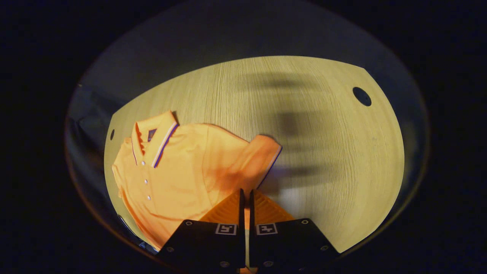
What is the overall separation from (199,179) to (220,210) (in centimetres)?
9.2

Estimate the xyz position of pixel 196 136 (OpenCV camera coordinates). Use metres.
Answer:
(-0.081, -0.008, 0.193)

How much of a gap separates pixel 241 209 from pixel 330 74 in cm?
30.8

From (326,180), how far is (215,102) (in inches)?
9.16

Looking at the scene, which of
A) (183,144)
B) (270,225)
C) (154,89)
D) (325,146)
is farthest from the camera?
(154,89)

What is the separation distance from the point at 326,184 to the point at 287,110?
13.9 cm

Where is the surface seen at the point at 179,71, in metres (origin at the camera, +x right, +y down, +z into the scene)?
(-0.177, -0.211, 0.246)

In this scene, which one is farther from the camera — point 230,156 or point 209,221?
point 230,156

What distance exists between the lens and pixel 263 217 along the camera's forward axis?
3.08 inches

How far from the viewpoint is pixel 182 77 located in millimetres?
259

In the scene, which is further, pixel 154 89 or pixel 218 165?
pixel 154 89

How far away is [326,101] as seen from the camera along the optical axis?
0.540 ft

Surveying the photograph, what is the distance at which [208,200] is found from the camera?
0.525 feet

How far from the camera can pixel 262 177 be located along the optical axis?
14.6 cm

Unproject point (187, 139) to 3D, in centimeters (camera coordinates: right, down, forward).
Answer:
(-9.7, -0.2, 19.4)

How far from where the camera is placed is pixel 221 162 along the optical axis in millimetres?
173

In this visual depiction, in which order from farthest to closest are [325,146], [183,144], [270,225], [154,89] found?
[154,89]
[183,144]
[325,146]
[270,225]

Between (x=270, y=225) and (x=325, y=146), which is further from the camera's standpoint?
(x=325, y=146)

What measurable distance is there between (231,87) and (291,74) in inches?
4.70

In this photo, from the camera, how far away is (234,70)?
22.4 centimetres

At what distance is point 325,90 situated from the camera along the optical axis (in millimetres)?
170

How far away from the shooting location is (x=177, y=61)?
204mm

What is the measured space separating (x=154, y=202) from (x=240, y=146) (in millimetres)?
233
